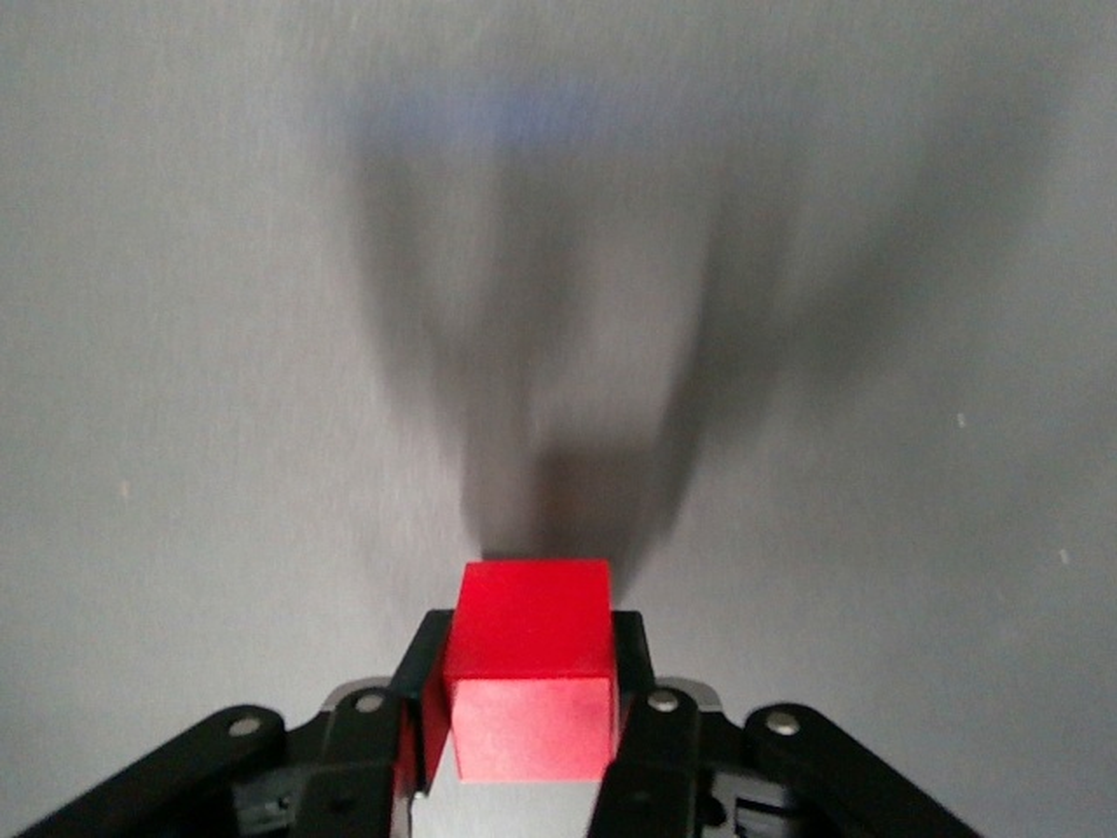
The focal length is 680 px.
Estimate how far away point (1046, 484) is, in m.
0.167
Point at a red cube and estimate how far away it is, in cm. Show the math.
Position in the image: (529, 673)
Opposite edges: (527, 561), (532, 779)
Apparent span = sqrt((532 - 527)**2 + (779 - 561)**2) = 218 px
True span ~ 4.5 cm
Distance from the camera = focal length * true span / apparent span = 680 * 4.5 / 218 = 14.0 cm
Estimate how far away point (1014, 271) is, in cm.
14.1
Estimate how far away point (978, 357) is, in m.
0.150
